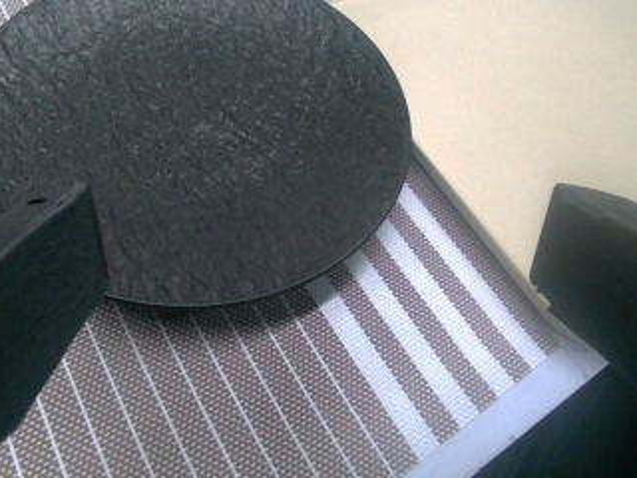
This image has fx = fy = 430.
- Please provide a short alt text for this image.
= A dark round plate rests on a brown and white striped mat between two black gripper fingers.
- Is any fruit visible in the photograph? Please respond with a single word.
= No
- Say which is nearer to the lens: the plate located at (x=188, y=140) or the spot at pixel (x=188, y=251).
= spot at pixel (x=188, y=251)
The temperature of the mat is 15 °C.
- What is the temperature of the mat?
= The temperature of the mat is 15 °C.
- What is the distance between the camera and the spot at pixel (x=604, y=445) in cm? Digits only.
= 19.2
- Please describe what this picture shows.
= The picture shows a black, textured round plate on a woven brown mat with white stripes, beside a plain tan surface, with dark gripper fingers at the left and right edges.
